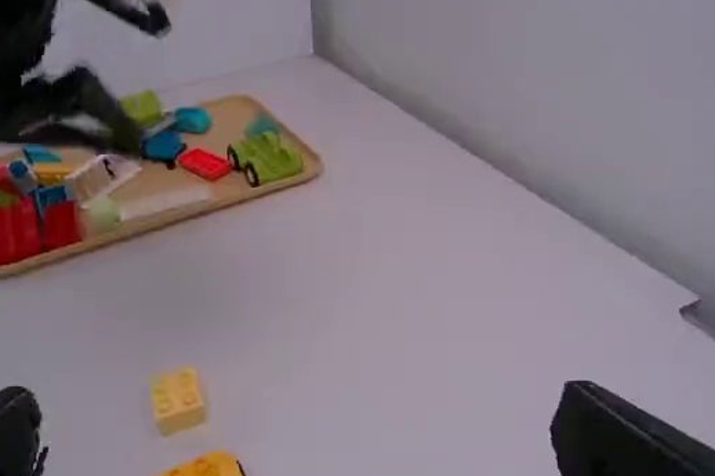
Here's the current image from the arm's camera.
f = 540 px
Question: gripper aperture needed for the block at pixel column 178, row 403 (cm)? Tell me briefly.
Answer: About 3.1 centimeters.

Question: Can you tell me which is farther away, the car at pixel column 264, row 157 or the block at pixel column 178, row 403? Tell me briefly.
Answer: I'd go with the car.

